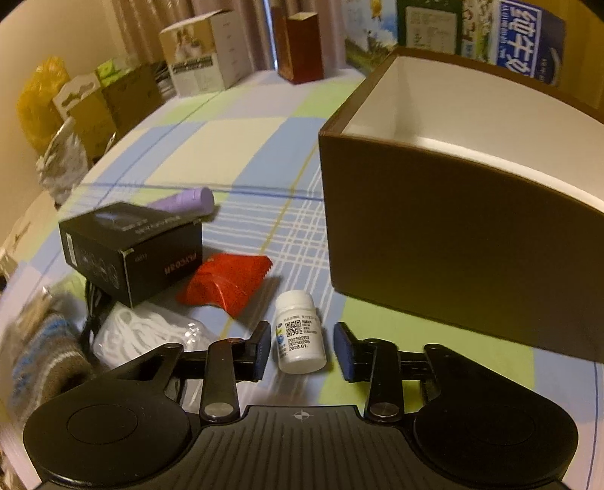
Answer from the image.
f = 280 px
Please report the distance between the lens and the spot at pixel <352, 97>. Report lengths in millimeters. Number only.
134

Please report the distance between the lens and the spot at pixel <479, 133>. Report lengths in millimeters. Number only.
264

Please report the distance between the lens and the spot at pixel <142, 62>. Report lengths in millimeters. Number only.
1314

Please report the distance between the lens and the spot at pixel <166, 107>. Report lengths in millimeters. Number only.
525

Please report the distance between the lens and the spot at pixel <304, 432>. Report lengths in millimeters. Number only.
51

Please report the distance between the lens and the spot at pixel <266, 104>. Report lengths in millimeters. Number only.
432

